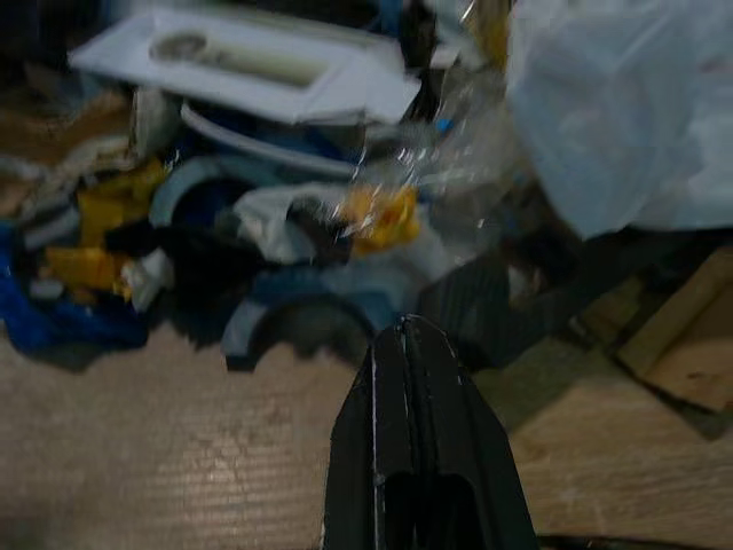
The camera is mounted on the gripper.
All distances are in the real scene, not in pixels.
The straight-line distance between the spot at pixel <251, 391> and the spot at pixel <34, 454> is 64 mm.
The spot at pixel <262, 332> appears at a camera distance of 169 mm.
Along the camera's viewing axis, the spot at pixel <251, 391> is 154 mm out.
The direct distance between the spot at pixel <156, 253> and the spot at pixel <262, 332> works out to 49 mm.
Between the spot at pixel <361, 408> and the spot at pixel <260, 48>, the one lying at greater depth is the spot at pixel <260, 48>.
